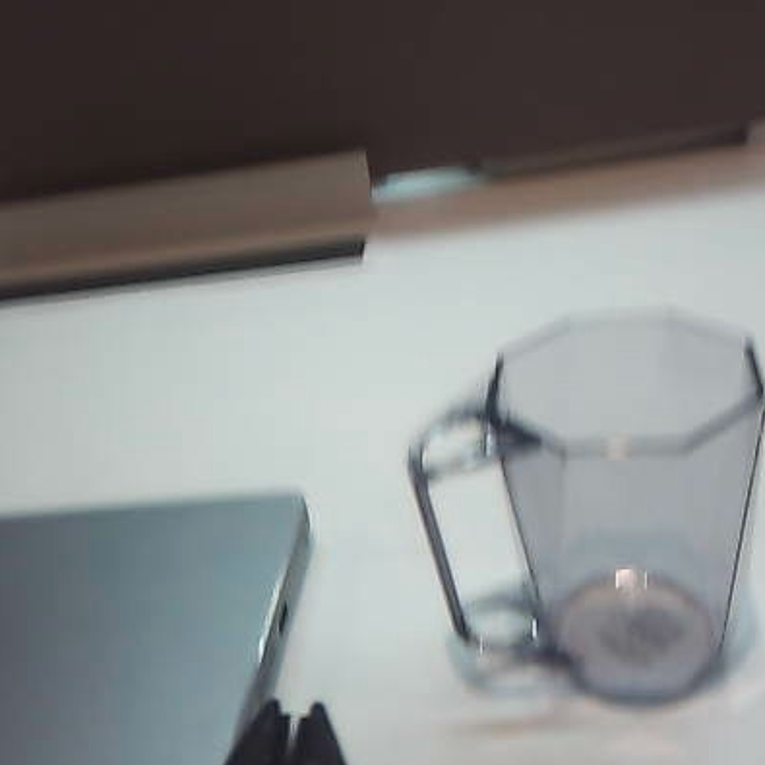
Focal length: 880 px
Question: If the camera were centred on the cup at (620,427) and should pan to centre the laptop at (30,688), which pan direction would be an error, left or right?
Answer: Right.

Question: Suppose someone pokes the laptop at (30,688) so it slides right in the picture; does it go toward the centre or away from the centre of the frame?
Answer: Toward the centre.

